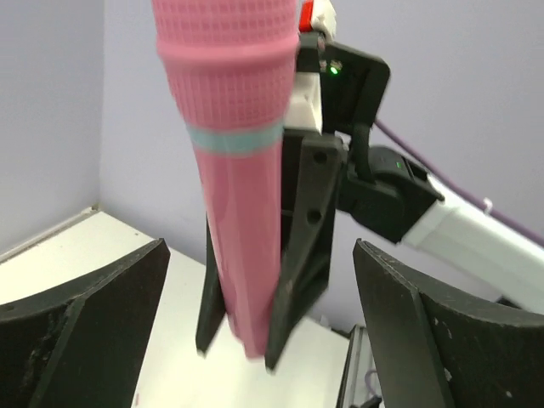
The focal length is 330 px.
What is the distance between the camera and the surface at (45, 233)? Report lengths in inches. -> That's 29.7 inches.
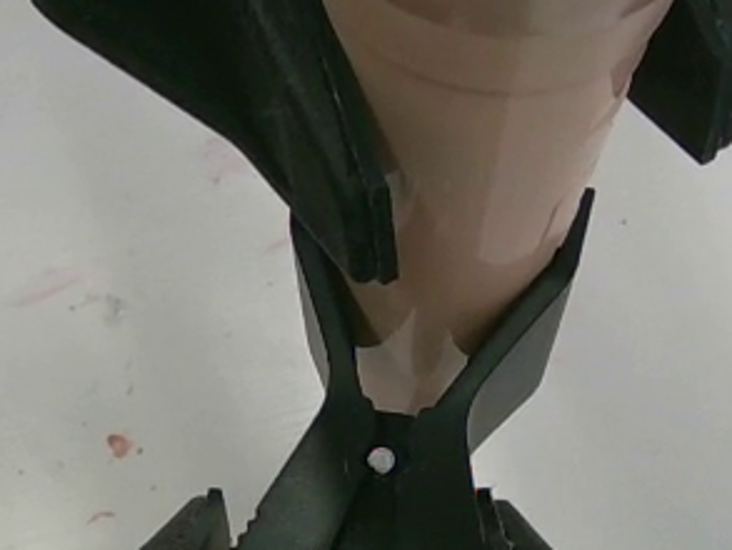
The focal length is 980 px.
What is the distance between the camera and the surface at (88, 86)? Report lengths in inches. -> That's 22.4 inches.
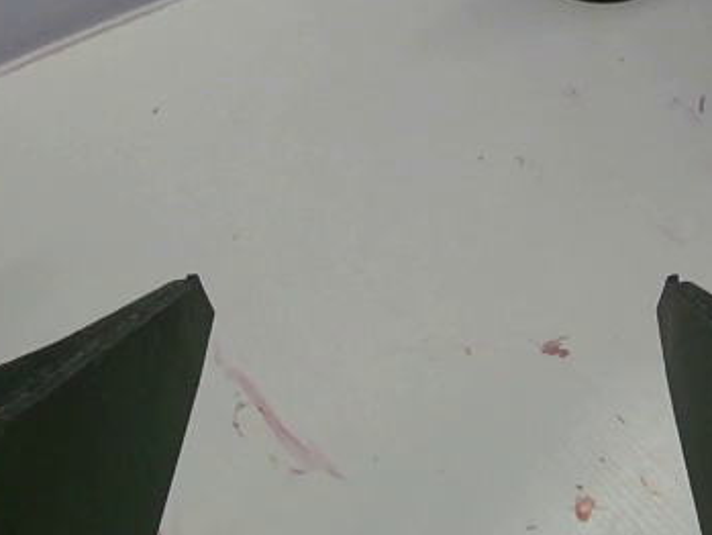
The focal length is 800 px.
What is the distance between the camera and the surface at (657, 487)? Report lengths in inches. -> That's 15.5 inches.
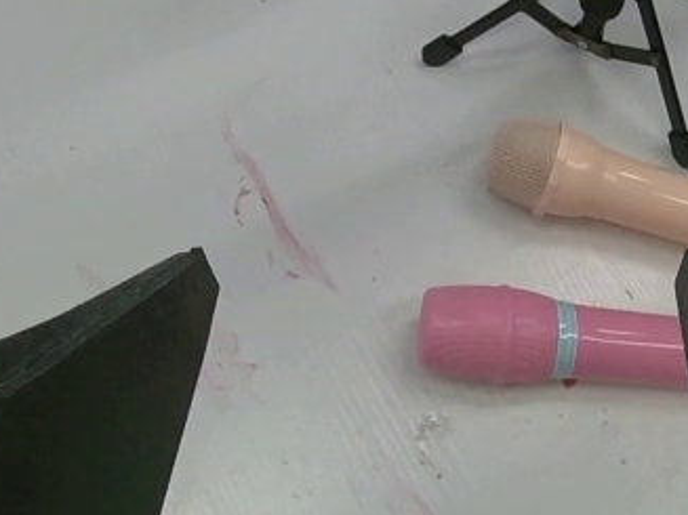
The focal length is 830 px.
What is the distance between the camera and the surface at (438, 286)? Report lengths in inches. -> That's 16.4 inches.
